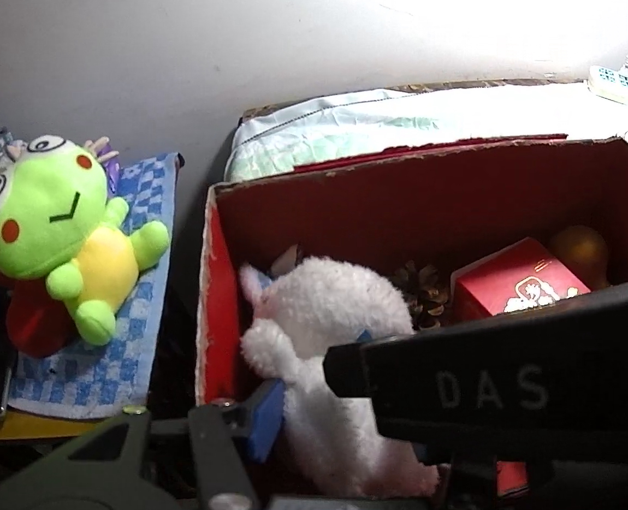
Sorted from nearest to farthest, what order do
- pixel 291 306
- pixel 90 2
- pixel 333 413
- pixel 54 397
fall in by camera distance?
pixel 333 413 < pixel 291 306 < pixel 54 397 < pixel 90 2

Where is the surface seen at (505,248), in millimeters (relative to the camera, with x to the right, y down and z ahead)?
(144, -7, 284)

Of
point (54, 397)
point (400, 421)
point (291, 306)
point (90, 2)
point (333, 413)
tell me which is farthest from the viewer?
point (90, 2)

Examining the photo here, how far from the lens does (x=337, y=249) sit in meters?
0.269

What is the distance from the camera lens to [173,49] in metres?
0.539

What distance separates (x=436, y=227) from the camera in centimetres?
26.5

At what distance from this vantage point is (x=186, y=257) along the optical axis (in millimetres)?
814

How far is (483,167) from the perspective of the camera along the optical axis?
23.9 centimetres

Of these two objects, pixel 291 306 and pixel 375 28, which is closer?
pixel 291 306

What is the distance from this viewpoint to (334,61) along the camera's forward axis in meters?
0.590

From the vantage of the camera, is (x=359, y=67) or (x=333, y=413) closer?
(x=333, y=413)

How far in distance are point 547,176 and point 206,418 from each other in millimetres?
261

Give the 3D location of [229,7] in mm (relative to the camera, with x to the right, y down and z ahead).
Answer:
(-132, -364, 509)

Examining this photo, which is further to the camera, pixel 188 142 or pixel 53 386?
pixel 188 142

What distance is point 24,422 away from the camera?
0.296m

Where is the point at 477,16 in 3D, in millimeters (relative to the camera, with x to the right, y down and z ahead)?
(253, -398, 544)

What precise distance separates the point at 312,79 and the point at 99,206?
404mm

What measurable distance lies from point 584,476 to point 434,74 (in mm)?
677

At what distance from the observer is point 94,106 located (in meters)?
0.574

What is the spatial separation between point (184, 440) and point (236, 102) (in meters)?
0.609

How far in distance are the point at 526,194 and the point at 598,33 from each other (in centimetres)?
62.1

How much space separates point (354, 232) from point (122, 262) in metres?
0.230

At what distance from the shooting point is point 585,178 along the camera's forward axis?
0.816 ft
